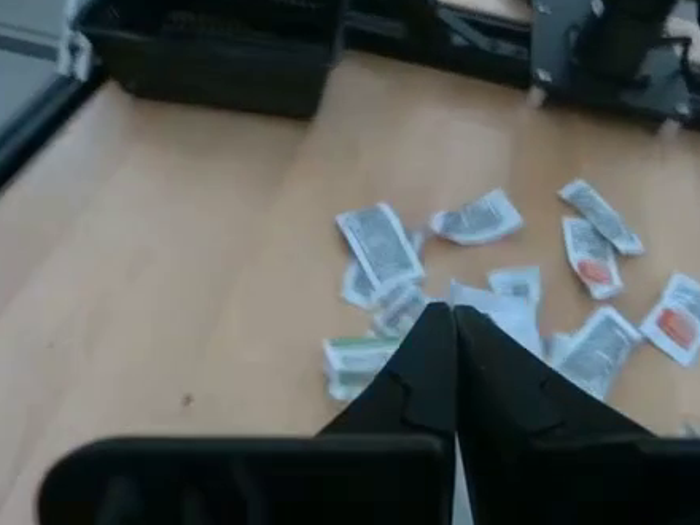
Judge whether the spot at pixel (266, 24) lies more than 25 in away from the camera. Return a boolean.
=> false
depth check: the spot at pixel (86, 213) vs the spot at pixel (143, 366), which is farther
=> the spot at pixel (86, 213)
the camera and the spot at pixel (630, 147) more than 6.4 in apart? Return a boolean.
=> true
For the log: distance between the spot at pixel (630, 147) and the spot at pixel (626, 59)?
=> 2.5 in
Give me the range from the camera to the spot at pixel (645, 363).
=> 10.2 in
